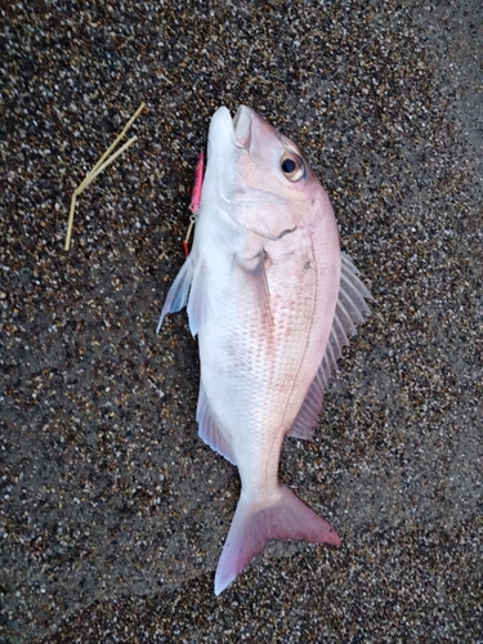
**Question:** What distance is the dry straw stick at column 99, row 169 from the camera at? (Unit: mm) Digits only.
**Answer:** 639

**Question:** What is the true length of the dry straw stick at column 99, row 169, not its size in pixels? (Unit: mm) Digits only.
**Answer:** 128

